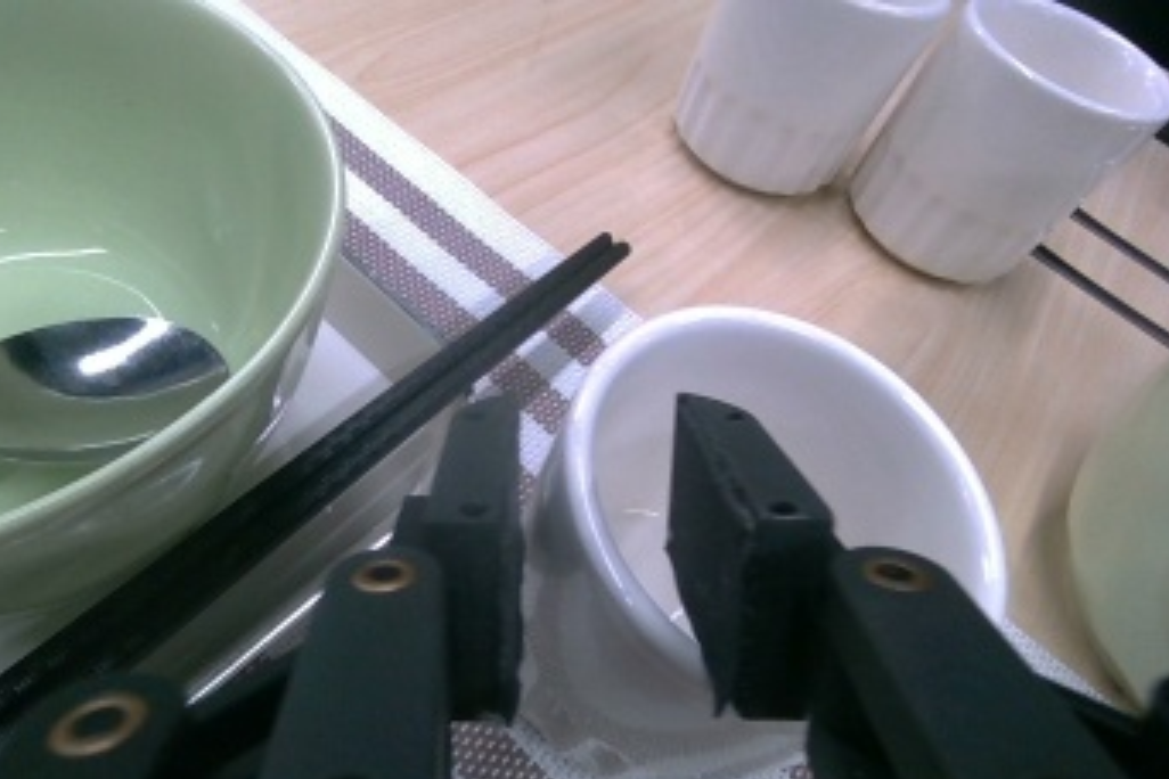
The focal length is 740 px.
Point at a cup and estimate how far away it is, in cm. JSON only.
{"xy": [1037, 97], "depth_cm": 19.3}
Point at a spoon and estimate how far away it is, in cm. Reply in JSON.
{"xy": [56, 398], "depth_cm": 12.9}
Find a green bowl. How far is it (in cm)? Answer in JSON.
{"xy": [70, 158], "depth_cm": 15.2}
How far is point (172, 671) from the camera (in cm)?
12.9
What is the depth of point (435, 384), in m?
0.153
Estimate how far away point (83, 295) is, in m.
0.161
